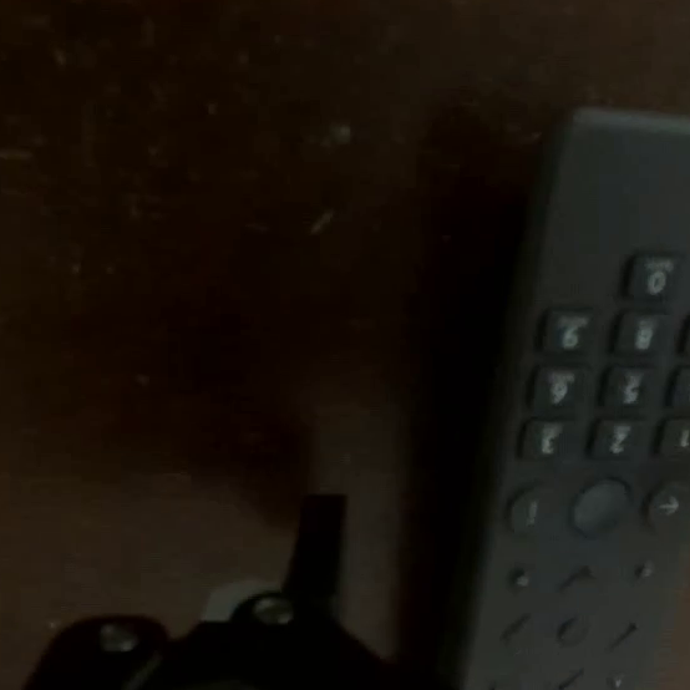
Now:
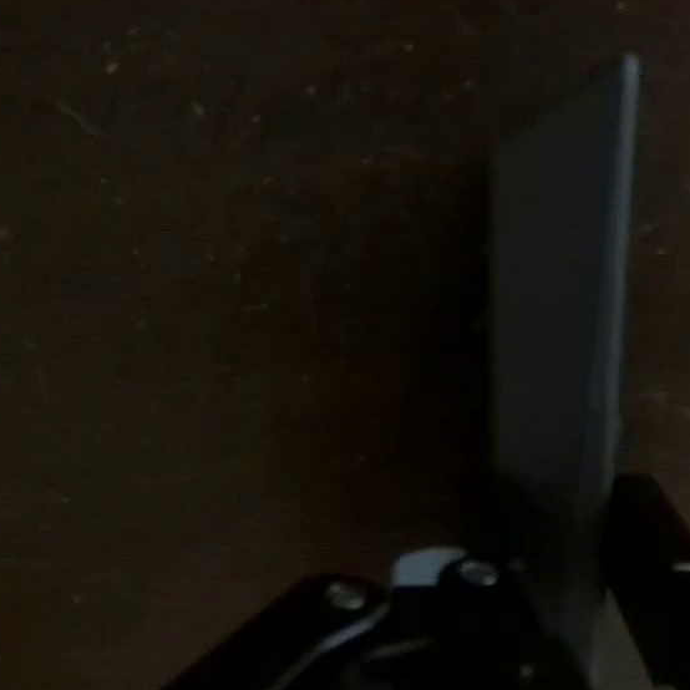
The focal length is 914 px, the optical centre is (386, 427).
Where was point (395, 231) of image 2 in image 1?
[230, 79]
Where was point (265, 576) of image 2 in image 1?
[2, 518]
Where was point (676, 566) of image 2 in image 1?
on the gripper
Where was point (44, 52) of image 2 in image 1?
out of view
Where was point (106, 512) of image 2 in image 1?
out of view
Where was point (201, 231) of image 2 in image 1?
out of view
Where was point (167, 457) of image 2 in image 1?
out of view
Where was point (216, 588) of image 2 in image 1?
out of view
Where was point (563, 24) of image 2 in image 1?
out of view
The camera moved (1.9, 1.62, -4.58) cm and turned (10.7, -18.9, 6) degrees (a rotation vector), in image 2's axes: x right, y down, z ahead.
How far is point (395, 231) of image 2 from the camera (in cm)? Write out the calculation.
In image 1: (230, 79)
Lens distortion: small
With the camera's turn undone = (230, 79) rotated by (-10.7, 18.9, -6) degrees = (510, 268)
Disparity in x = 510 - 395 = 115 px
Pixels from centre = 510 - 386 = 124 px
Depth = (focal length · move right - pixels from centre · move ahead) / disparity = (914 · 1.9 - 124 · (-4.58)) / 115 = (1736.6 - (-567.92)) / 115 = 2304.52 / 115 = 20.0 cm
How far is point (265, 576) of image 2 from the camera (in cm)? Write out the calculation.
In image 1: (2, 518)
Lens distortion: small
With the camera's turn undone = (2, 518) rotated by (-10.7, 18.9, -6) degrees = (336, 706)
Disparity in y = 706 - 576 = 130 px
Pixels from centre = 706 - 427 = 279 px
Depth = (focal length · move down - pixels from centre · move ahead) / disparity = (914 · 1.62 - 279 · (-4.58)) / 130 = (1480.68 - (-1277.82)) / 130 = 2758.5 / 130 = 21.2 cm
